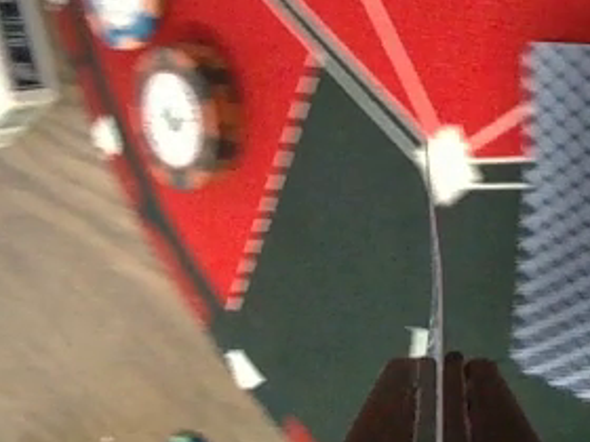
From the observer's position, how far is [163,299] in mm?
285

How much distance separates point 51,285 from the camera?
0.363 m

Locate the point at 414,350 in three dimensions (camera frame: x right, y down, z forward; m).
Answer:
(0.027, 0.029, 0.187)

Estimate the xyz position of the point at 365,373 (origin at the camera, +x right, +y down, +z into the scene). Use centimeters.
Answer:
(1.7, 3.6, 20.3)

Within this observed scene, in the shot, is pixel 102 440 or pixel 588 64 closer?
pixel 588 64

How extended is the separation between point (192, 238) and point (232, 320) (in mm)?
28

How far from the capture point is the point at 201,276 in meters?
0.256

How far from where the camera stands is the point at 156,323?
0.961ft

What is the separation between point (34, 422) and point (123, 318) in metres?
0.131

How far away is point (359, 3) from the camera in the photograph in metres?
0.175

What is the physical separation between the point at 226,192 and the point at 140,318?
86 mm

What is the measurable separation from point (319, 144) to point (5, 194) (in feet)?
0.752

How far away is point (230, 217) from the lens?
0.236 metres

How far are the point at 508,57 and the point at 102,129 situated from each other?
0.177 metres

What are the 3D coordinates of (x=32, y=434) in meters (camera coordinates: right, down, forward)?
(-0.120, 0.098, 0.423)

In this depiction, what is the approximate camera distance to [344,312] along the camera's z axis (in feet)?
0.670

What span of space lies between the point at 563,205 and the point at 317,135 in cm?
7.1

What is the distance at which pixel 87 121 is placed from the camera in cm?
30.3

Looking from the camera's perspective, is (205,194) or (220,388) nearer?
(205,194)

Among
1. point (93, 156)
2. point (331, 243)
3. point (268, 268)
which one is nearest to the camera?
point (331, 243)

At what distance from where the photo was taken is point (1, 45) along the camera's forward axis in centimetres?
30.9

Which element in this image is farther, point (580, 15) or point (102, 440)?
point (102, 440)

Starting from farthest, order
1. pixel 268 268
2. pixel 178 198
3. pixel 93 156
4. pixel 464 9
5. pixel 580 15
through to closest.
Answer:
pixel 93 156
pixel 178 198
pixel 268 268
pixel 464 9
pixel 580 15
